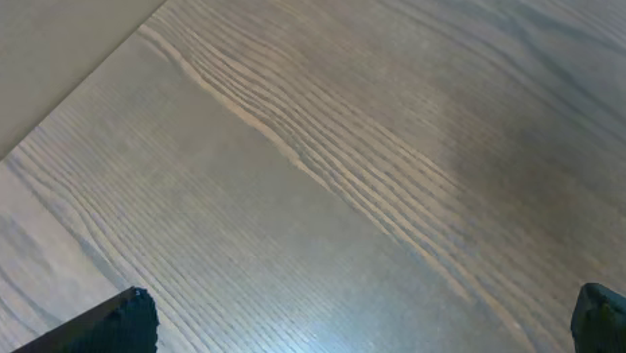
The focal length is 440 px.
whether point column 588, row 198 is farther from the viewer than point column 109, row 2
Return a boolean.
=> False
